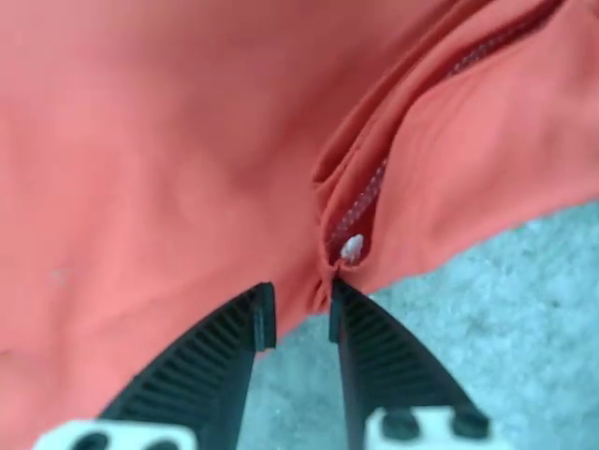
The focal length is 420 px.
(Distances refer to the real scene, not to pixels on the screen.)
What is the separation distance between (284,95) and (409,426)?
0.103 meters

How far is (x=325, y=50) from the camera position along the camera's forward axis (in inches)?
5.19

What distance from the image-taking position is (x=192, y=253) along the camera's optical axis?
0.510 ft

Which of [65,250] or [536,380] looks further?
[536,380]

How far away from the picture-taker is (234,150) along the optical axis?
0.144 meters

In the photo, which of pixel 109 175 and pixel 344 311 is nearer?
pixel 344 311

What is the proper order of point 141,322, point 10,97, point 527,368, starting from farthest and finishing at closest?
point 527,368 > point 141,322 > point 10,97

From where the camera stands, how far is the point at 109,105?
0.454 ft

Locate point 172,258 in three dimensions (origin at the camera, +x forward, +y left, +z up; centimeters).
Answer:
(15.6, 4.6, -1.2)

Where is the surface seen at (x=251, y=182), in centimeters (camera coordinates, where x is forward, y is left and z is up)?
(14.7, 1.7, 1.5)

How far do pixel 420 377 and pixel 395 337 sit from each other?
0.015 m

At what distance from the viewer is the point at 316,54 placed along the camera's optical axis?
13.3cm

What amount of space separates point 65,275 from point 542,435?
0.724ft

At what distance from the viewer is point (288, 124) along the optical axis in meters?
0.141

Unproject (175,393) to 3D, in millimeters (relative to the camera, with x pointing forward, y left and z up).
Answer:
(87, 25, -34)

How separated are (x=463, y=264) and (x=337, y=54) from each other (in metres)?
0.094

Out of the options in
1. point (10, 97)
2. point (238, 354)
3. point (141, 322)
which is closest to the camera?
point (238, 354)

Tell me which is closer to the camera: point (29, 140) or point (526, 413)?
point (29, 140)

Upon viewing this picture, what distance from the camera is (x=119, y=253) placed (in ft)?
0.507

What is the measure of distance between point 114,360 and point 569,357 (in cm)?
19.1

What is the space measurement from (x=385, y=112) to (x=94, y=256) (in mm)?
115

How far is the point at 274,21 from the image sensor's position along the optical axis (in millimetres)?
129

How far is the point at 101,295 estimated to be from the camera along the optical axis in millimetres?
160
